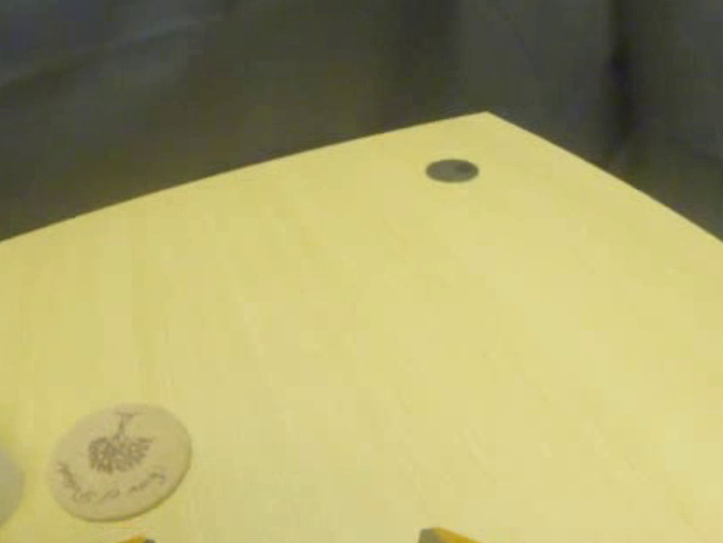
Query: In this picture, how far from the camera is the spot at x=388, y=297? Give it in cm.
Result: 38 centimetres.
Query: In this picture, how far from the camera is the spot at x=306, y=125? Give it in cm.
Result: 65 centimetres.
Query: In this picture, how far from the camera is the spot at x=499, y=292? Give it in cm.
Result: 38 centimetres.
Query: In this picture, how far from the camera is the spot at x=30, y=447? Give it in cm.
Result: 27 centimetres.
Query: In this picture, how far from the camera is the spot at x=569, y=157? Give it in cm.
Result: 57 centimetres.
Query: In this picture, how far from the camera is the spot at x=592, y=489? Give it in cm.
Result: 23 centimetres.
